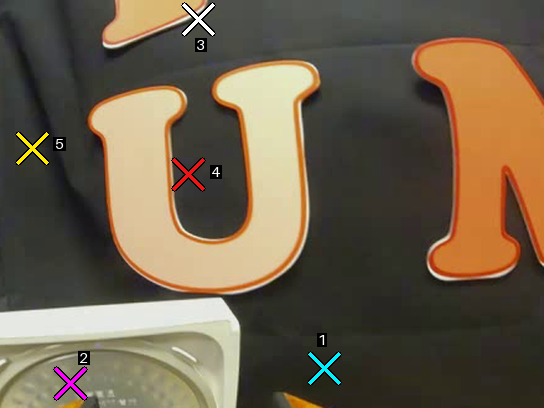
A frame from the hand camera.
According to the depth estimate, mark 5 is 25.9 inches from the camera.
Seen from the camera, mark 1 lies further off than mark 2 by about 9.5 inches.
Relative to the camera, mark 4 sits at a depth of 20.3 inches.
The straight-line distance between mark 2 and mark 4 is 13.3 inches.
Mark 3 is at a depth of 20.5 inches.
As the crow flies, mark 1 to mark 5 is 26.6 inches.
